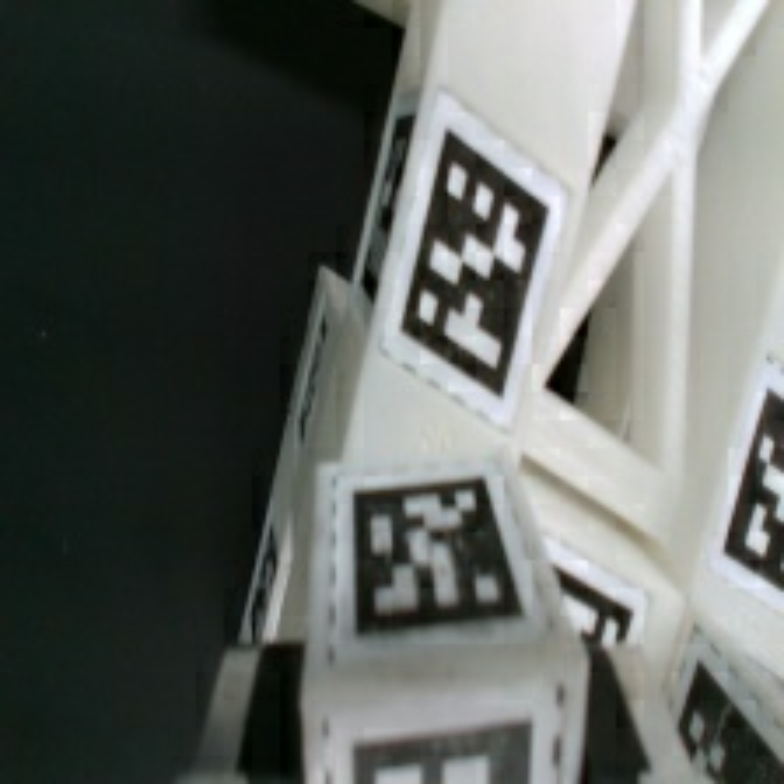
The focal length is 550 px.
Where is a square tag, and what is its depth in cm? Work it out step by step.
Location: (481, 232)
Endpoints: (394, 239), (543, 277)
Size in pixels = √((543 − 394)² + (277 − 239)²) = 154 px
Physical size ≈ 2.8 cm
Distance from the camera = focal length × physical size ÷ size in pixels = 550 × 2.8 ÷ 154 = 10.0 cm
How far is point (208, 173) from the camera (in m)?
0.176
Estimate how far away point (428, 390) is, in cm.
10.1
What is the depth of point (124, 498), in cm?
18.5
